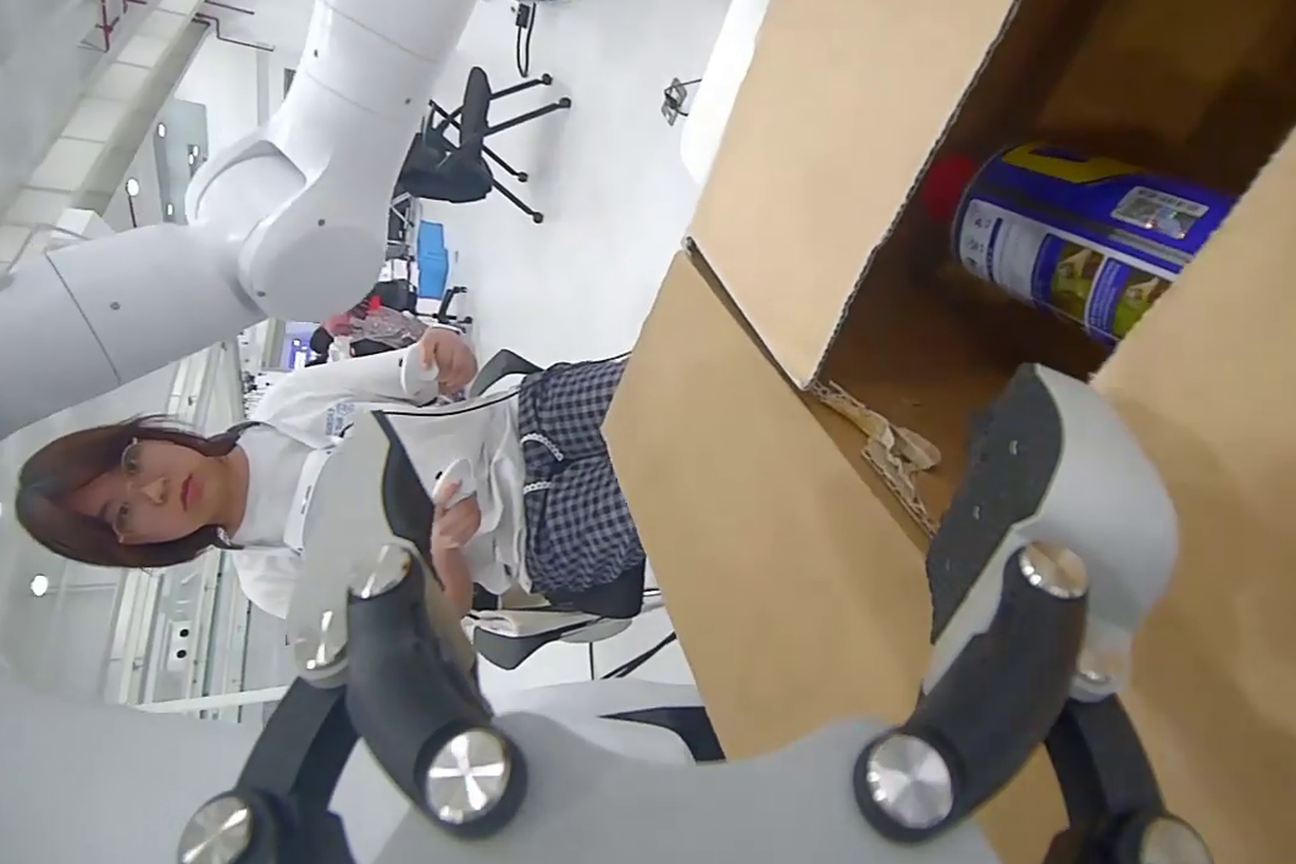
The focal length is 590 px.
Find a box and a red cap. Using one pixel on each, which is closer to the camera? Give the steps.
Box: pixel (781, 548), depth ≈ 20.1 cm
Red cap: pixel (945, 188), depth ≈ 26.9 cm
Compare the depths: 20.1 < 26.9
Closer: box
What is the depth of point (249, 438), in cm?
93.5
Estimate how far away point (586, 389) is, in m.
0.97
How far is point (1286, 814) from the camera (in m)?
0.09
